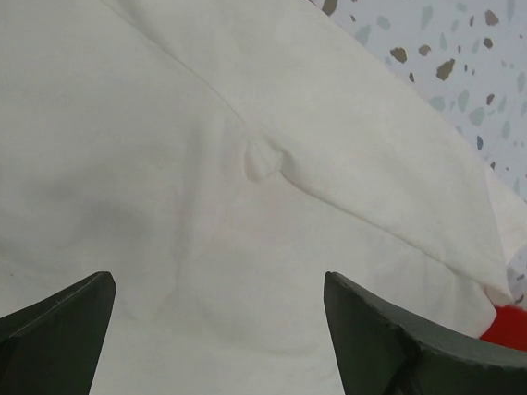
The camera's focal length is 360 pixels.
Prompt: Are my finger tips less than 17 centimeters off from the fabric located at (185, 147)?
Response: yes

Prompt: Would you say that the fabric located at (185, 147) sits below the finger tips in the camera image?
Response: no

